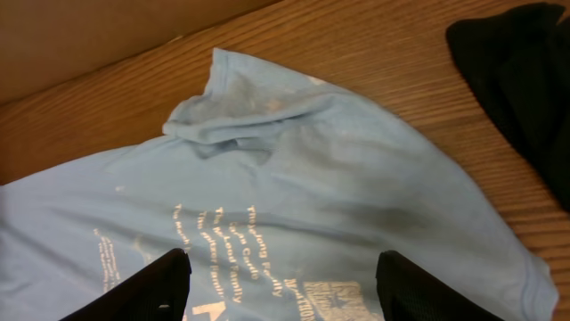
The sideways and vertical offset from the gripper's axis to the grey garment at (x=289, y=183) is 0.3 inches right and 3.0 inches down.
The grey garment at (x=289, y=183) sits 11.8 inches from the camera.
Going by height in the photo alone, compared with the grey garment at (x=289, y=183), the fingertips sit lower.
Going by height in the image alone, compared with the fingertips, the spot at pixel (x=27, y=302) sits lower.
